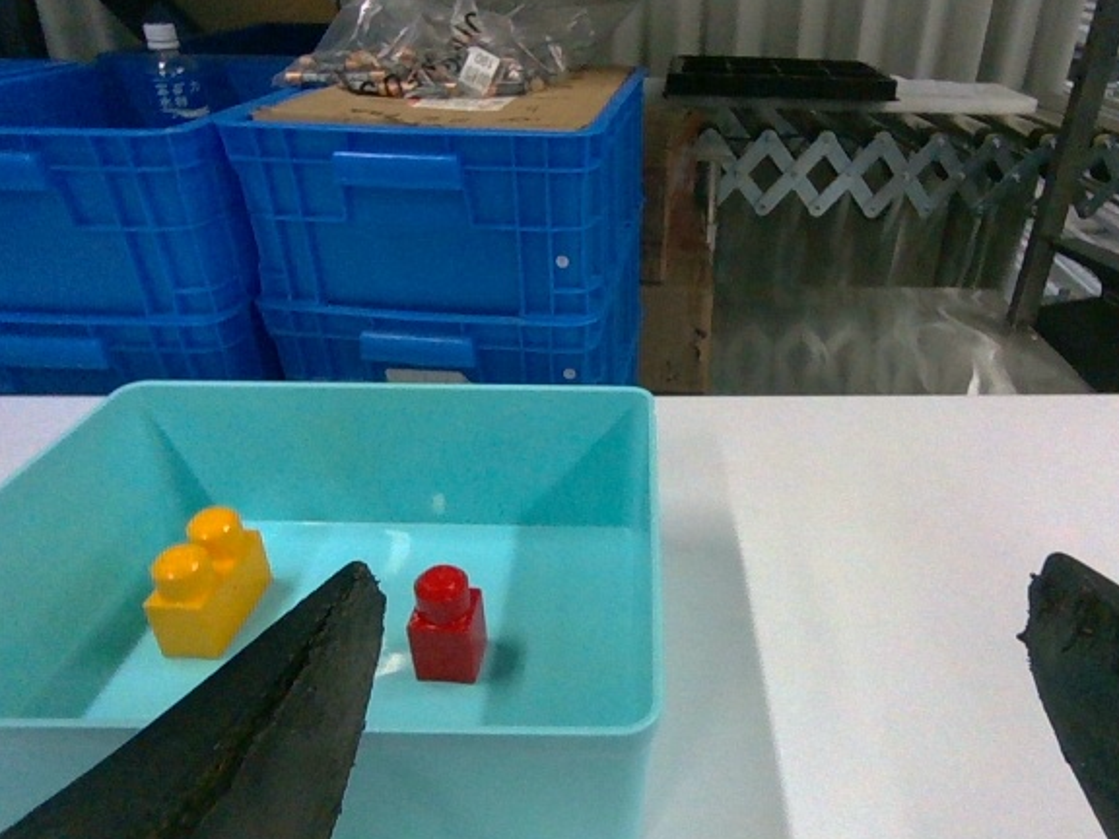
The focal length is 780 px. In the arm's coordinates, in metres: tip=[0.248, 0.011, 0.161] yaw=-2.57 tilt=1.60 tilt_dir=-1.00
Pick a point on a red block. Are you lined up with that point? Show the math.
Red block: at (445, 626)
Where the gripper would land, going straight down: below the image
Offset right in the image: about -0.097 m
Offset up in the image: about 0.198 m
Image right, in the arm's axes = (cos(yaw), sin(yaw)) = (cos(-2.57), sin(-2.57)) = (-0.841, -0.541)
Image up, in the arm's axes = (-sin(yaw), cos(yaw)) = (0.541, -0.841)
Move = offset right * image right + offset up * image up = -0.097 * (-0.841, -0.541) + 0.198 * (0.541, -0.841) = (0.189, -0.114) m
New position = tip + move = (0.248, 0.011) + (0.189, -0.114) = (0.437, -0.103) m
Length of the move = sqrt(0.189^2 + (-0.114)^2) = 0.221 m
Lined up (within 0.02 m)? 0.221 >= 0.02, so no
